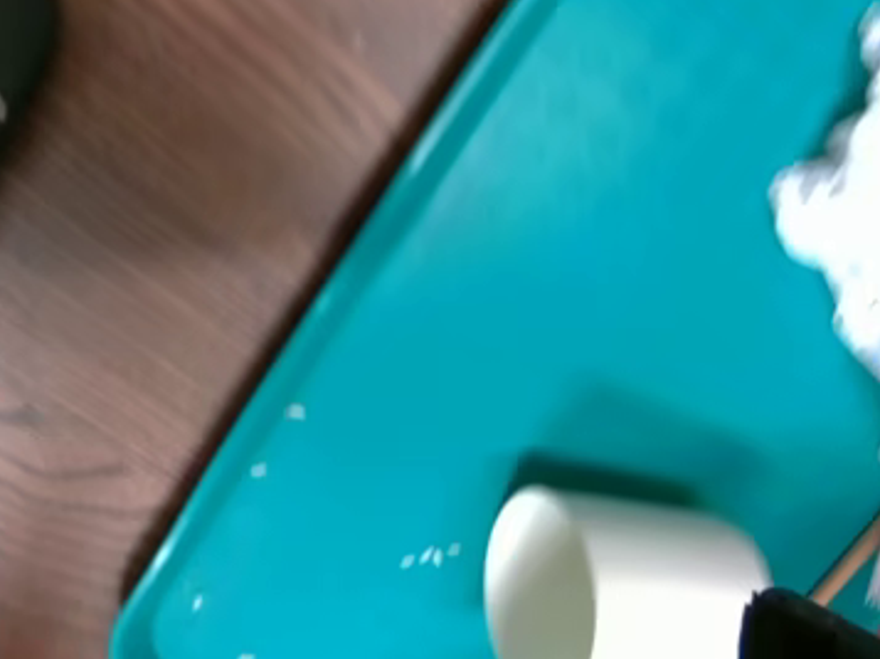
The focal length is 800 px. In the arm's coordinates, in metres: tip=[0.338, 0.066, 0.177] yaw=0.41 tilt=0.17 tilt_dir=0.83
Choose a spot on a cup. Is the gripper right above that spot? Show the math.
Cup: at (624, 581)
Spot straight below the gripper: (275, 224)
Error right in the picture ≈ 0.107 m
Error up in the picture ≈ -0.105 m
Picture right, in the arm's axes = (cos(yaw), sin(yaw)) = (cos(0.41), sin(0.41)) = (0.917, 0.399)
Picture up, in the arm's axes = (-sin(yaw), cos(yaw)) = (-0.399, 0.917)
Move = error right · picture right + error up · picture up = 0.107 · (0.917, 0.399) + (-0.105) · (-0.399, 0.917) = (0.140, -0.054) m
New position = tip + move = (0.338, 0.066) + (0.140, -0.054) = (0.478, 0.012) m
Length of the move = √(0.140² + (-0.054)²) = 0.150 m
Lined up (within 0.02 m)? 0.150 ≥ 0.02, so no
